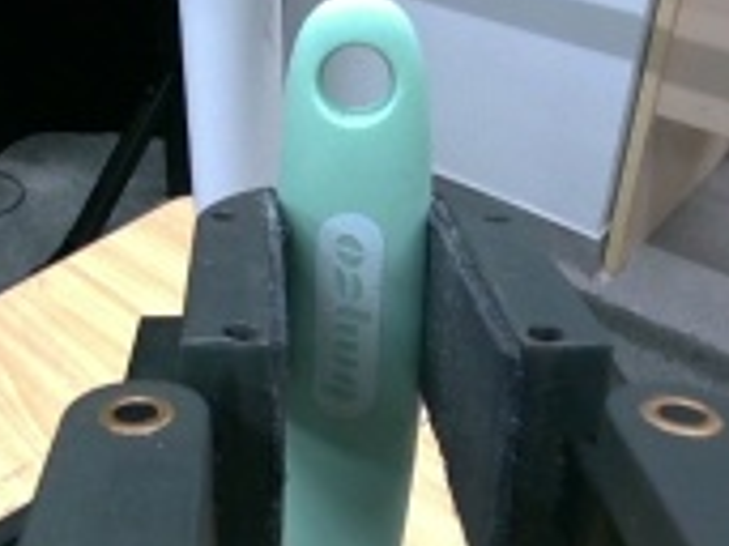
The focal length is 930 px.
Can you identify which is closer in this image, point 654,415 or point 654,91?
point 654,415

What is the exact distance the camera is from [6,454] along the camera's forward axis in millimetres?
534

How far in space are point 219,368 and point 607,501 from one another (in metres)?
0.03

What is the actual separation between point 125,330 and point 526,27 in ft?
3.70

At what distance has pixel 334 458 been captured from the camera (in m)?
0.12

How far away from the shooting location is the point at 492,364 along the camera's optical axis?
0.08 meters

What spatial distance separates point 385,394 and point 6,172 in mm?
1984

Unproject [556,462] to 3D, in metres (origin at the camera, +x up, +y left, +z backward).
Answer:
(-0.016, -0.016, -0.080)

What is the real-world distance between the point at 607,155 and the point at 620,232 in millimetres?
151

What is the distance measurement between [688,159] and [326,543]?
5.997 ft

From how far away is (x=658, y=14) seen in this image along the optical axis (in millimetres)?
1425

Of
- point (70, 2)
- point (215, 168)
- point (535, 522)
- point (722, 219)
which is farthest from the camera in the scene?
point (722, 219)

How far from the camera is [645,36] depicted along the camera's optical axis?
1453 millimetres

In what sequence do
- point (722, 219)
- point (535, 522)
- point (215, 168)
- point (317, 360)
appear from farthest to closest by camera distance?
point (722, 219)
point (215, 168)
point (317, 360)
point (535, 522)

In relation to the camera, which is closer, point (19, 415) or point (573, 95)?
point (19, 415)

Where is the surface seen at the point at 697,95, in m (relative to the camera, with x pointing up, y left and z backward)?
(0.278, -0.514, -1.485)

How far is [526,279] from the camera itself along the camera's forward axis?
87 mm

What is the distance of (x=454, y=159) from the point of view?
1.81 meters

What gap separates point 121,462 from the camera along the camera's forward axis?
64 millimetres

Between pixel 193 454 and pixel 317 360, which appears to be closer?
pixel 193 454

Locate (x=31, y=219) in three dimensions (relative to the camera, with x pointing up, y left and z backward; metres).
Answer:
(0.106, 0.669, -1.804)

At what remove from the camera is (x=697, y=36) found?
143.4 centimetres

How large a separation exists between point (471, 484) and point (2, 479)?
0.49 meters
